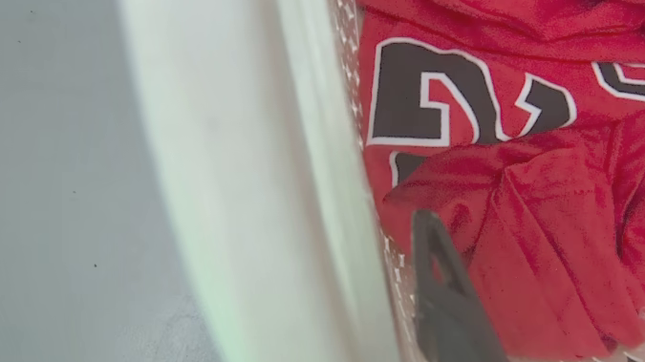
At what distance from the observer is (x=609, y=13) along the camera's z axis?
6.65 inches

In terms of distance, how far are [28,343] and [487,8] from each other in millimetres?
279

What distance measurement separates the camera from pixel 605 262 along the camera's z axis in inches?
6.70

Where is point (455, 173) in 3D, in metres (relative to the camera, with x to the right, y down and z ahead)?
(0.056, -0.003, 0.192)

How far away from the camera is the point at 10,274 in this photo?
27.0 centimetres

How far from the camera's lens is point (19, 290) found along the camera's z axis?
10.61 inches

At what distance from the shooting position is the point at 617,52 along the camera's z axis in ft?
0.58

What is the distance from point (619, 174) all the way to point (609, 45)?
5.4 cm

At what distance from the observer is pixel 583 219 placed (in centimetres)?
17.7

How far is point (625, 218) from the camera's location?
17.9 cm

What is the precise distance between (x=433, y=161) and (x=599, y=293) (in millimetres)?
85

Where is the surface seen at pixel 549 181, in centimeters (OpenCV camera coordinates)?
(9.3, 0.0, 18.3)

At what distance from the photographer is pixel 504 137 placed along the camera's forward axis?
0.602 ft

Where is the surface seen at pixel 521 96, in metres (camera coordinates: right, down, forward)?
(0.080, -0.035, 0.182)

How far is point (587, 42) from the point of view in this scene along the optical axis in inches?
7.09

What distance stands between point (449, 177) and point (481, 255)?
1.38 inches
